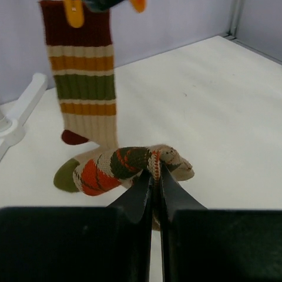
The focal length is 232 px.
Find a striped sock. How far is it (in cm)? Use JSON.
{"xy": [85, 77], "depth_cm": 25.4}
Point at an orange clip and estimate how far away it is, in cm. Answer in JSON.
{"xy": [73, 12], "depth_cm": 20.6}
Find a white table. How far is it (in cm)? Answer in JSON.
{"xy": [236, 117], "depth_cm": 45.5}
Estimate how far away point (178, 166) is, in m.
0.15
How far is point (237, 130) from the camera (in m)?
0.43
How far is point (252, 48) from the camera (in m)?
0.73
